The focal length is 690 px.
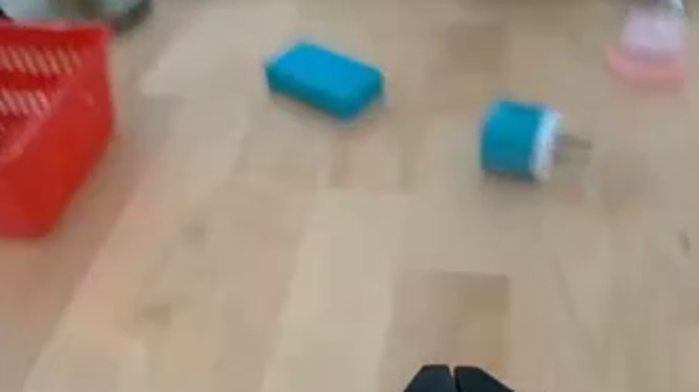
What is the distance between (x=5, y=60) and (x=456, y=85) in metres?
0.245

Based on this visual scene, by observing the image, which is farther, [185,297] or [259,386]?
[185,297]

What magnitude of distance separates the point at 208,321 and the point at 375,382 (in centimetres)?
7.8

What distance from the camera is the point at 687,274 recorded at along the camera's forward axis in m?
0.283

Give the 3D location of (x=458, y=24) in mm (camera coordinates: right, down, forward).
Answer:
(71, -109, 451)

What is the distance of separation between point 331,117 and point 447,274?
0.427ft

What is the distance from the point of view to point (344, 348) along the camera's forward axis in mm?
271

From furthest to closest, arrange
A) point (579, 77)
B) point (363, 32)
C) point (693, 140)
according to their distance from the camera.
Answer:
point (363, 32) > point (579, 77) > point (693, 140)

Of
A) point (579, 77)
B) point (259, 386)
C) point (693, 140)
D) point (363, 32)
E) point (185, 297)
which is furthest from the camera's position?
point (363, 32)

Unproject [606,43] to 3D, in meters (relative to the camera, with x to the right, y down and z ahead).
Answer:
(0.157, -0.092, 0.422)

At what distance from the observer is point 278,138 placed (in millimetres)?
377

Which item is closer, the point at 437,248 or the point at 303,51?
the point at 437,248

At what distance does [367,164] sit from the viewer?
354mm

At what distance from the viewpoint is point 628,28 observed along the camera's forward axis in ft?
1.257

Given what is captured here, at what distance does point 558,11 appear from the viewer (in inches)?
17.91

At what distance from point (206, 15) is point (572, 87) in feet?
0.819

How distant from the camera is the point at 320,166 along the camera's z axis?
0.357 m

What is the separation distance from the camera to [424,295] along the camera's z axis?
287 millimetres

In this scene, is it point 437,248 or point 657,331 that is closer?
point 657,331

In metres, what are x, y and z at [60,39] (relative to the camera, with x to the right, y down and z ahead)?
(-0.147, -0.079, 0.367)

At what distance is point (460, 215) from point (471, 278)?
0.040 metres

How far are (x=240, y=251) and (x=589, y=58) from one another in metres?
0.240

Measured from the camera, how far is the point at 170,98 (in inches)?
16.28
